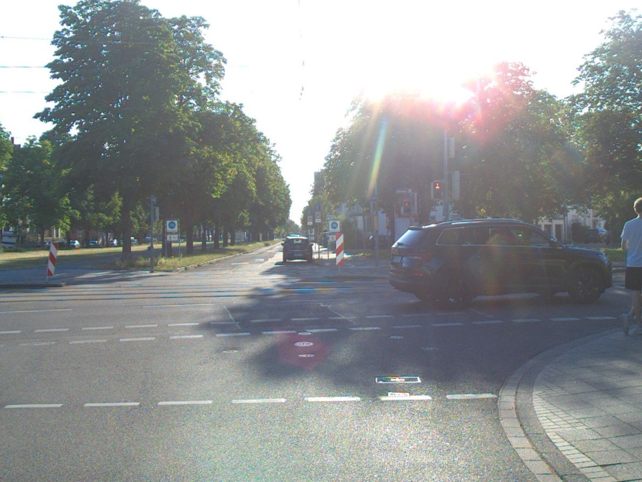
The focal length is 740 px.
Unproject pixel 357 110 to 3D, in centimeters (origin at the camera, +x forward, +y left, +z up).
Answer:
(4896, -242, 821)

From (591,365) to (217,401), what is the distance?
4.19m

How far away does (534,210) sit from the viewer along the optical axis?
5378 cm

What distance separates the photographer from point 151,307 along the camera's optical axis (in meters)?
15.5

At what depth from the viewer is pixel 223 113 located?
153 ft

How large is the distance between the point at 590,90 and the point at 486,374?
31.4 metres

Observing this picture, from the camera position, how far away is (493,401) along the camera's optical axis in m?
6.96

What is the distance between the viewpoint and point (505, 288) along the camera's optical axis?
47.3 feet

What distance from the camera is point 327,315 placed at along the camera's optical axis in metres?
13.7

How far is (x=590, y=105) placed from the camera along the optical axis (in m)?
36.9

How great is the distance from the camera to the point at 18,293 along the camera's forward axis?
20.3 m

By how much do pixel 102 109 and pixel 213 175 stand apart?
1848 centimetres

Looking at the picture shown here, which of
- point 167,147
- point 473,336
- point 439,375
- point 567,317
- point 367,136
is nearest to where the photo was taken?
point 439,375

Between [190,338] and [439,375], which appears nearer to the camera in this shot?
[439,375]

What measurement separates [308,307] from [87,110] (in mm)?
25608

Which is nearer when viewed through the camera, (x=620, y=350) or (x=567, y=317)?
(x=620, y=350)

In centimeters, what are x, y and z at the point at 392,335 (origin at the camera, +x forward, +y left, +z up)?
(1106, -107, -135)

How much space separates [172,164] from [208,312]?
23.7 m

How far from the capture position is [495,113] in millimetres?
31907

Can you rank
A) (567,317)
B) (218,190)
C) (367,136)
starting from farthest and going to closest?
(218,190) → (367,136) → (567,317)

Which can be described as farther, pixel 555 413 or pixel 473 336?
pixel 473 336

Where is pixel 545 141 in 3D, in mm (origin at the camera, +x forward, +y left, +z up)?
(34203, -10432, 4372)

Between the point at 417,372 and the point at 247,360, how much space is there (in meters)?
2.24
